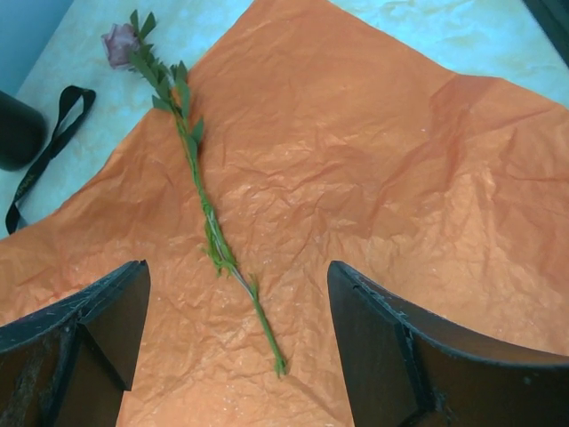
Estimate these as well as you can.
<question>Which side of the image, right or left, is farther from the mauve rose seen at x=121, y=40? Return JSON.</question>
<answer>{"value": "right"}</answer>
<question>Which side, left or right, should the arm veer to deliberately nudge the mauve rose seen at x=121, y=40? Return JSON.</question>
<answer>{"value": "left"}</answer>
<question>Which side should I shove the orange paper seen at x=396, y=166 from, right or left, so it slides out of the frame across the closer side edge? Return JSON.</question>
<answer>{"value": "left"}</answer>
